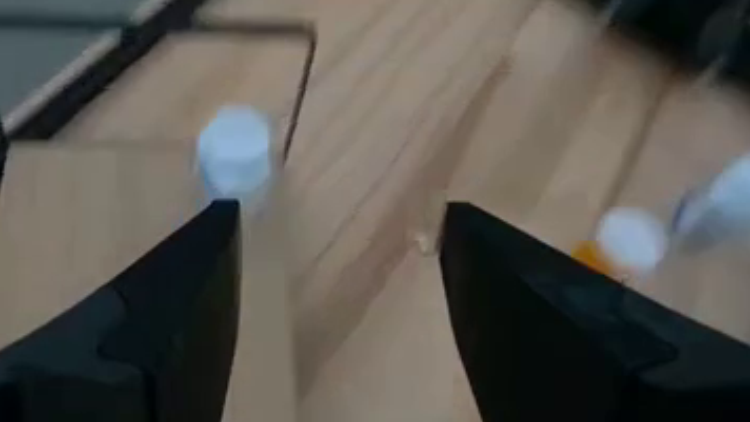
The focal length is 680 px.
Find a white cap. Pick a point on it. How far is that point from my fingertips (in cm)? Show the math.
Where the fingertips would meet: at (352, 240), depth ≈ 11.0 cm
White cap: at (234, 136), depth ≈ 40.6 cm
Ahead = object depth − fingertip depth = 40.6 − 11.0 = 29.6 cm
Right of the fingertips ≈ -4.2 cm
Down from the fingertips ≈ -1.0 cm
Straight-line distance = √(ahead² + right² + down²) = √(29.6² + (-4.2)² + (-1.0)²) = 29.9 cm
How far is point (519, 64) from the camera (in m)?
0.64
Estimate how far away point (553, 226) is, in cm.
55.1
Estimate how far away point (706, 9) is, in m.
0.63
